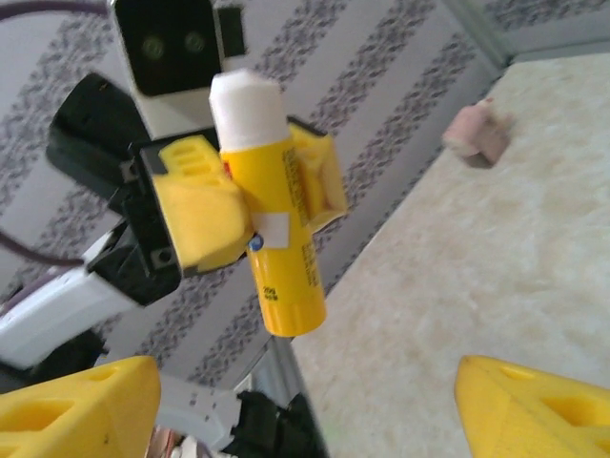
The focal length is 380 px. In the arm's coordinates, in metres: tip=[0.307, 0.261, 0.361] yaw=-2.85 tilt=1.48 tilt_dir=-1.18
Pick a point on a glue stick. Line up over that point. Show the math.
Glue stick: pixel (274, 229)
Going straight down, the gripper lands: below the image
Error right in the image ~ 0.002 m
Error up in the image ~ 0.046 m
Image right, in the arm's axes = (cos(yaw), sin(yaw)) = (cos(-2.85), sin(-2.85)) = (-0.958, -0.287)
Image up, in the arm's axes = (-sin(yaw), cos(yaw)) = (0.287, -0.958)
Move = error right * image right + error up * image up = 0.002 * (-0.958, -0.287) + 0.046 * (0.287, -0.958) = (0.011, -0.045) m
Target = tip + move = (0.307, 0.261) + (0.011, -0.045) = (0.318, 0.216) m
Length of the move = sqrt(0.011**2 + (-0.045)**2) = 0.046 m
Lined up already (within 0.02 m)? 0.046 >= 0.02, so no
